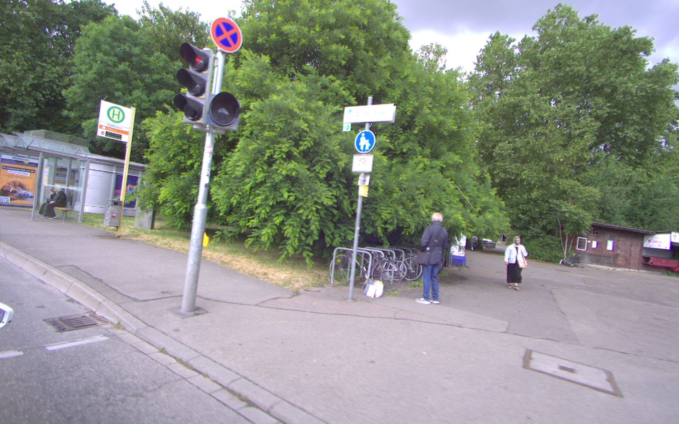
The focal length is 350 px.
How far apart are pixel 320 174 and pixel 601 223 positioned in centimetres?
2185

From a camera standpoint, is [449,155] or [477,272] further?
[477,272]

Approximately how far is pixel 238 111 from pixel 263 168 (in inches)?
141

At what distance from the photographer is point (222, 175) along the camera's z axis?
9734 mm

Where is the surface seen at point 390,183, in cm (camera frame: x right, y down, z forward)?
(131, -96, 925)

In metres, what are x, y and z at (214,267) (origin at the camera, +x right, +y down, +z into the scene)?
(-2.72, 0.95, 7.48)

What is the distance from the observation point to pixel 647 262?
2425 centimetres

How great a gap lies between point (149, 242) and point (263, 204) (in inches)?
165

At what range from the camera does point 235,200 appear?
968 centimetres

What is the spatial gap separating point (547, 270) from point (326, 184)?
16.2 metres

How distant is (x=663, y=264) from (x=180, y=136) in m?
30.7

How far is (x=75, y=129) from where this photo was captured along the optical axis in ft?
96.4

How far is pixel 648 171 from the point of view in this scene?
28714mm

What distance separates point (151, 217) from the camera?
13.8 meters

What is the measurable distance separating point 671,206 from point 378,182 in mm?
31698

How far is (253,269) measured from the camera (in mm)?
7831

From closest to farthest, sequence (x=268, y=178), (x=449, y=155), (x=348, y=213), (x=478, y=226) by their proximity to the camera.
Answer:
(x=268, y=178) < (x=348, y=213) < (x=478, y=226) < (x=449, y=155)

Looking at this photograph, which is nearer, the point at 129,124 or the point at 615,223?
the point at 129,124

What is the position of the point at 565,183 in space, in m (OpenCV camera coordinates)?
(14.67, -2.36, 22.81)

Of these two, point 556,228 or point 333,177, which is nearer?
point 333,177

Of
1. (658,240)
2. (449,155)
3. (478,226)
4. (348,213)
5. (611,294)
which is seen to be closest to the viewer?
(348,213)

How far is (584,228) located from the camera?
2058 centimetres

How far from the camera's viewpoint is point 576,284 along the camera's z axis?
1495 centimetres
